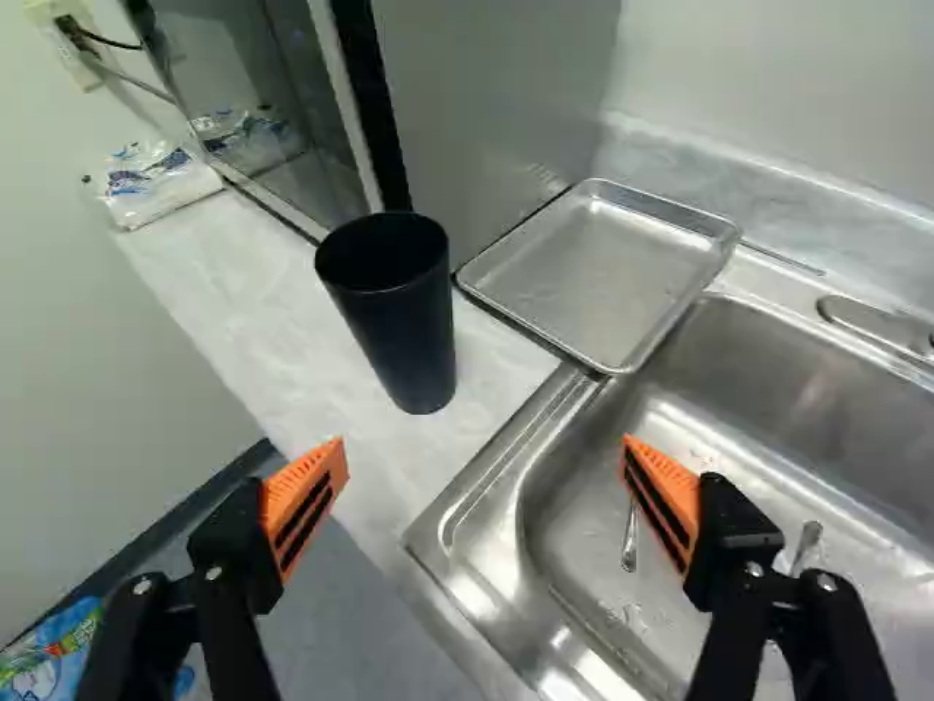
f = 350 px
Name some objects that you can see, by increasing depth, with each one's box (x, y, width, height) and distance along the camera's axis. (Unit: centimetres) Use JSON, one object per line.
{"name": "black cup", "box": [315, 212, 140, 203], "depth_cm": 29.1}
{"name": "microwave", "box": [123, 0, 289, 240], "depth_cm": 29.3}
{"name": "stainless steel sink", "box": [407, 250, 527, 451], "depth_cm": 44.4}
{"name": "metal spoon", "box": [620, 499, 18, 73], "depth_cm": 46.0}
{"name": "metal spoon", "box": [788, 520, 35, 58], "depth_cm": 46.3}
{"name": "metal baking tray", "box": [457, 178, 283, 196], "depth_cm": 46.6}
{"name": "white plastic package", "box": [88, 140, 135, 91], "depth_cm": 56.9}

